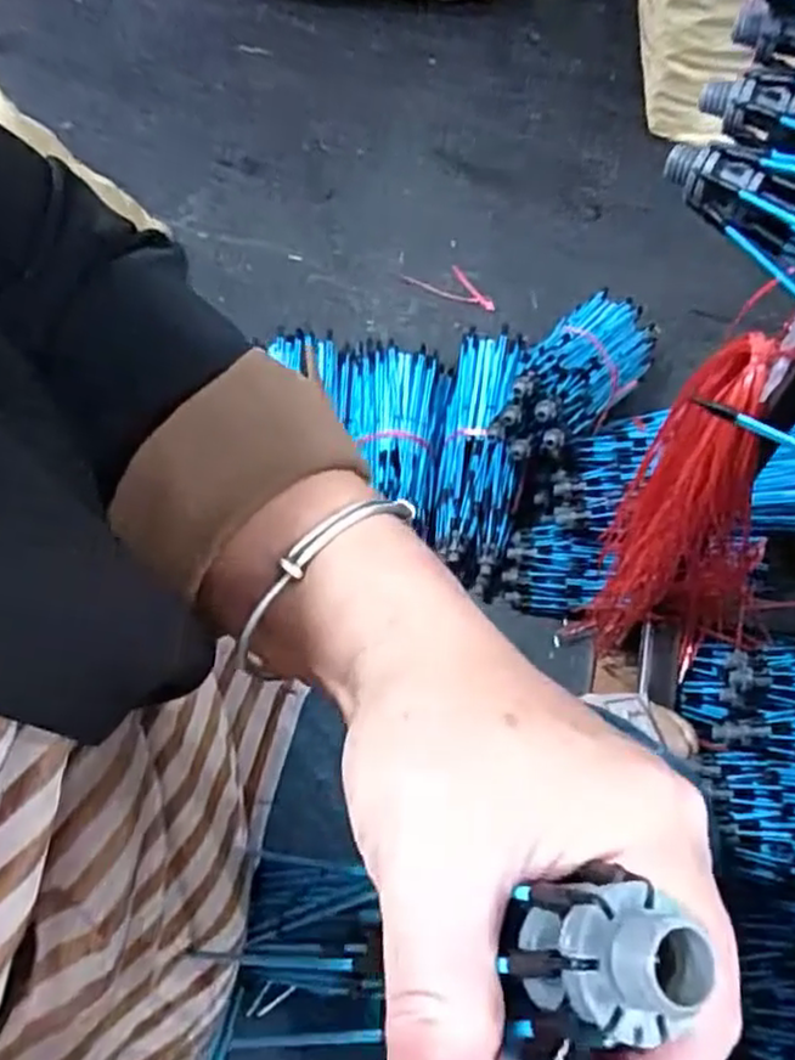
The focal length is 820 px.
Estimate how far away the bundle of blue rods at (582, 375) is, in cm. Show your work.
Endpoints: (641, 307), (508, 444)
Physical size ≈ 23.8 cm
Size in the image = √((641 − 508)² + (444 − 307)²) = 191 px
Depth = focal length × physical size ÷ size in the image = 820 × 23.8 ÷ 191 = 102.2 cm
